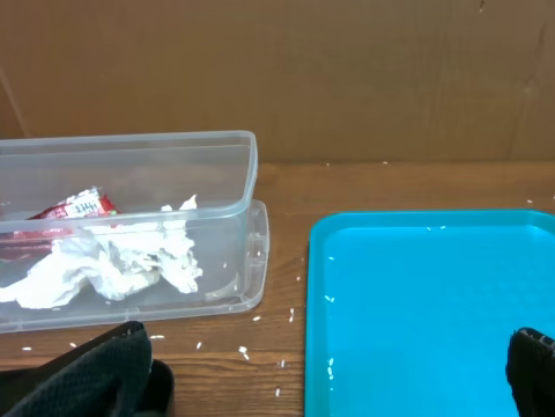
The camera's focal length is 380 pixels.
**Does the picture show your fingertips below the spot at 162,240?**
yes

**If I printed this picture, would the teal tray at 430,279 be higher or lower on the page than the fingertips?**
higher

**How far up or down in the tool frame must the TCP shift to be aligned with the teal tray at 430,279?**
6.0 inches down

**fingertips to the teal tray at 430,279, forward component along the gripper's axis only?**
9.1 inches

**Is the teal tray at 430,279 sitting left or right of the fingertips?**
right

